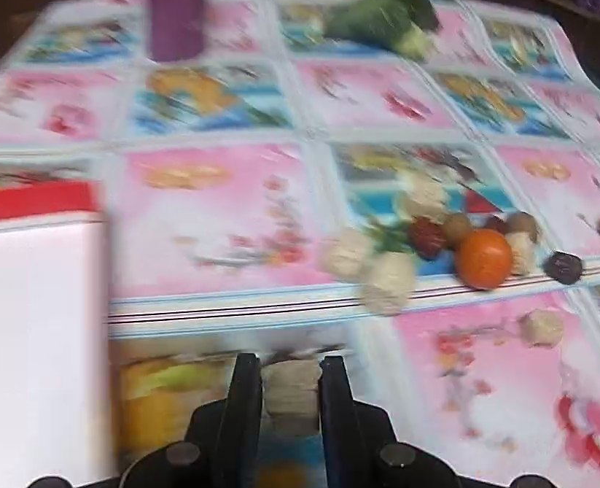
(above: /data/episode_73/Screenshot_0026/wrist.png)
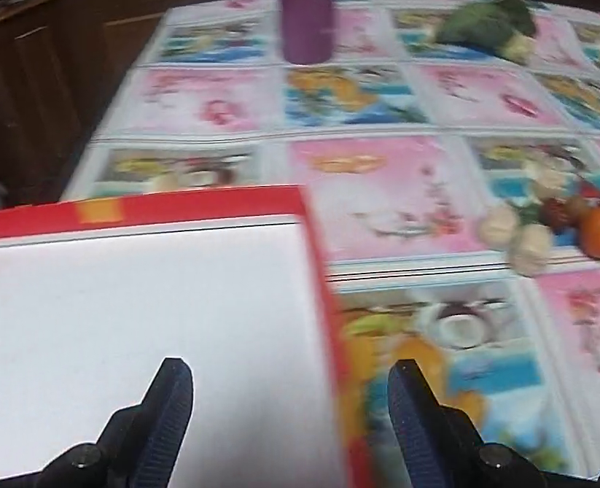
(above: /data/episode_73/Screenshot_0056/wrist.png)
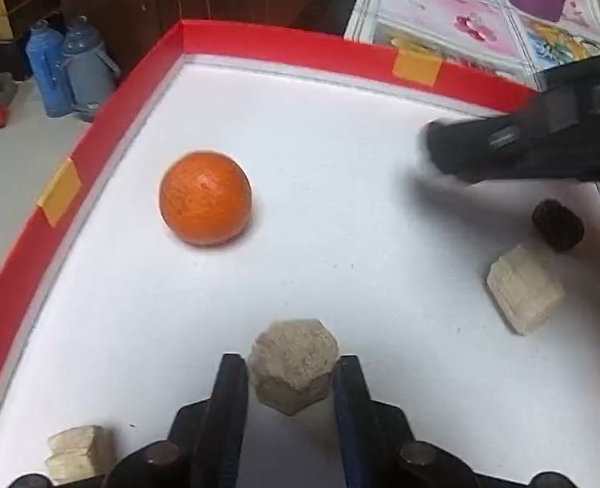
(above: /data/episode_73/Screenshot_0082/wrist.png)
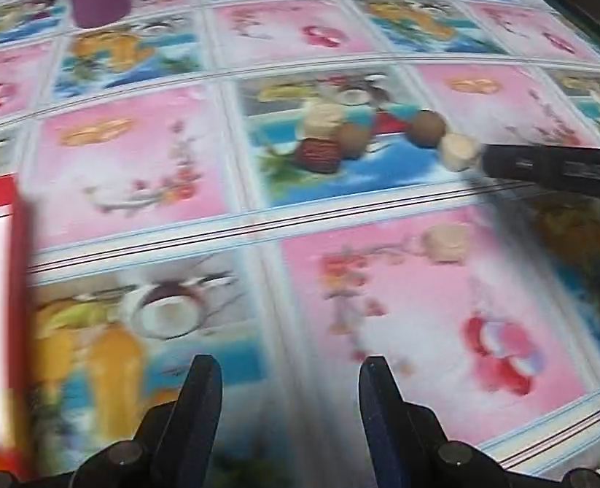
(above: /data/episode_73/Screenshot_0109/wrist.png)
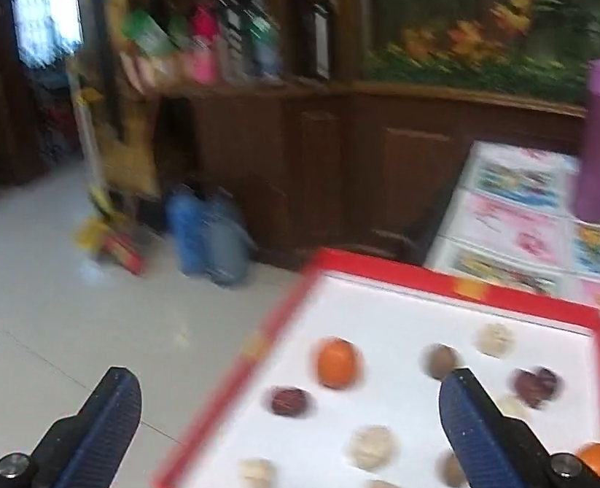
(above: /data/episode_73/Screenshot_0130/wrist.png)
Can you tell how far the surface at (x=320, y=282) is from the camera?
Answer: The distance from the camera to the surface at (x=320, y=282) is 40.3 centimeters.
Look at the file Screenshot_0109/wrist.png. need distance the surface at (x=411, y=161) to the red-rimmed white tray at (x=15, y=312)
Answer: The 3D distance between the surface at (x=411, y=161) and the red-rimmed white tray at (x=15, y=312) comes to 23.3 centimeters.
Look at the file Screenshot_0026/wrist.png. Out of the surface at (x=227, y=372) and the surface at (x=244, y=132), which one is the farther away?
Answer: When the surface at (x=227, y=372) and the surface at (x=244, y=132) are compared by camera distance, the farther is the surface at (x=244, y=132).
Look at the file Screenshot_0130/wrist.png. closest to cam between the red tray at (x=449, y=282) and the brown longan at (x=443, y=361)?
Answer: Of the red tray at (x=449, y=282) and the brown longan at (x=443, y=361), the one in front from the camera's view is the brown longan.
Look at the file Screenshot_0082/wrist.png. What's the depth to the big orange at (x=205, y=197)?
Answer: The big orange at (x=205, y=197) sits 14.6 centimeters from the camera.
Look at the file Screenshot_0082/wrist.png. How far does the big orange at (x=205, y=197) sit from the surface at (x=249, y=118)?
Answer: Measured point to point, the surface at (x=249, y=118) and the big orange at (x=205, y=197) are 8.2 centimeters apart.
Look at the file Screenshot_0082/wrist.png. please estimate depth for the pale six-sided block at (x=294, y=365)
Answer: The camera sees the pale six-sided block at (x=294, y=365) at a depth of 12.0 centimeters.
